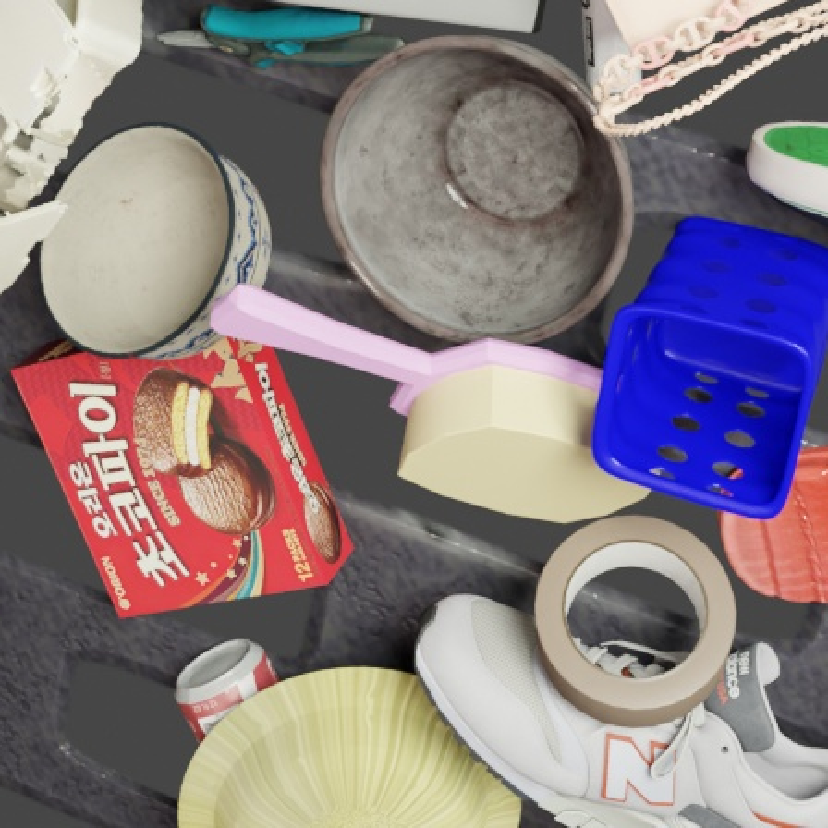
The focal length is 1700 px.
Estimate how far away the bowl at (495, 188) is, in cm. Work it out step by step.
Opposite edges: (319, 188), (631, 188)
Physical span ≈ 14.2 cm
Span in pixels = 631 − 319 = 312 px
Depth = focal length × physical span ÷ span in pixels = 1700 × 14.2 ÷ 312 = 77.4 cm
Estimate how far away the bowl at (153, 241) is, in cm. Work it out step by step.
Opposite edges: (153, 124), (153, 358)
Physical span ≈ 11.4 cm
Span in pixels = 358 − 124 = 234 px
Depth = focal length × physical span ÷ span in pixels = 1700 × 11.4 ÷ 234 = 82.8 cm
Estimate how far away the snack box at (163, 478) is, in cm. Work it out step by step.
Opposite edges: (60, 340), (172, 611)
Physical span ≈ 15.6 cm
Span in pixels = √((172 − 60)² + (611 − 340)²) = 293 px
Depth = focal length × physical span ÷ span in pixels = 1700 × 15.6 ÷ 293 = 90.5 cm
